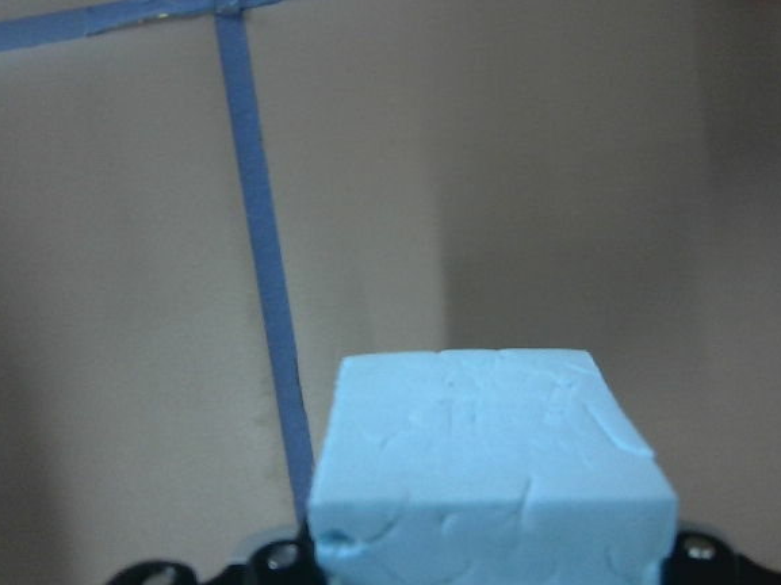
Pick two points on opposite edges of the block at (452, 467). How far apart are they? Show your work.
Real size ≈ 5.8 cm
Edge pixels: (317, 467), (657, 467)
Apparent size = 657 - 317 = 340 px
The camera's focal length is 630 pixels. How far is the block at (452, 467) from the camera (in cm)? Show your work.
Depth = focal length * real size / apparent size = 630 * 5.8 / 340 = 10.7 cm
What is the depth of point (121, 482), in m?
0.234
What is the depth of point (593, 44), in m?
0.205
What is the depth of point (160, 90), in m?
0.215
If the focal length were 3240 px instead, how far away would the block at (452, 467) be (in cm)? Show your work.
Depth = focal length * real size / apparent size = 3240 * 5.8 / 340 = 55.3 cm
